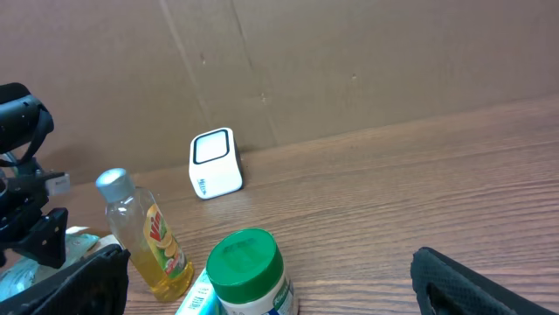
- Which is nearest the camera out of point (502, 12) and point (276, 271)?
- point (276, 271)
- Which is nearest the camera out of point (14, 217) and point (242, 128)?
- point (14, 217)
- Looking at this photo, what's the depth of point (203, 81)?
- 24.5 in
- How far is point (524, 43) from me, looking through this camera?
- 19.3 in
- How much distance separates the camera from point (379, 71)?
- 21.6 in
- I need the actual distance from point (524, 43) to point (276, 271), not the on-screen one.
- 22.8 in
